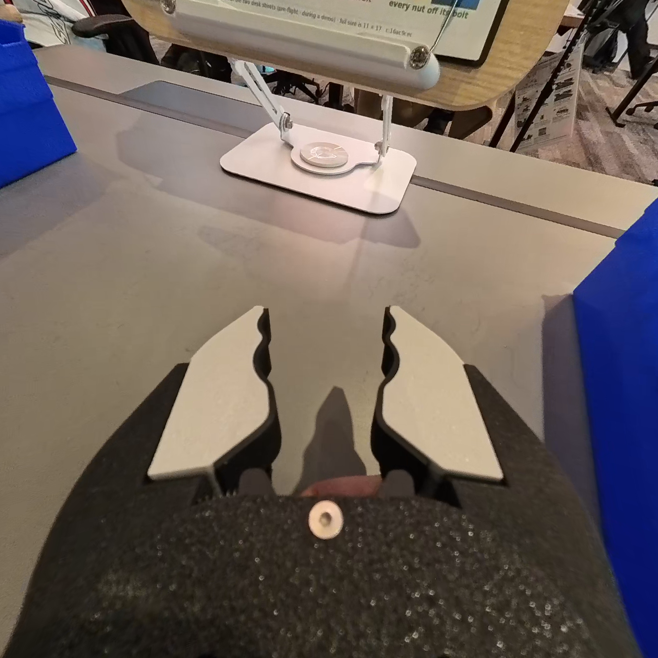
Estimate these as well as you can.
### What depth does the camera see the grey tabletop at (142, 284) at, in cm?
22.3cm

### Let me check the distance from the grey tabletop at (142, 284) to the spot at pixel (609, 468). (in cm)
34.0cm

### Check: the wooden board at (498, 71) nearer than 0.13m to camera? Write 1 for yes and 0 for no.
0

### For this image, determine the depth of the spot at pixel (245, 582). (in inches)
1.7in

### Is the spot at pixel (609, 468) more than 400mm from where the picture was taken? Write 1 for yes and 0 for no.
0

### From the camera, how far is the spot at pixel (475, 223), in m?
0.312m

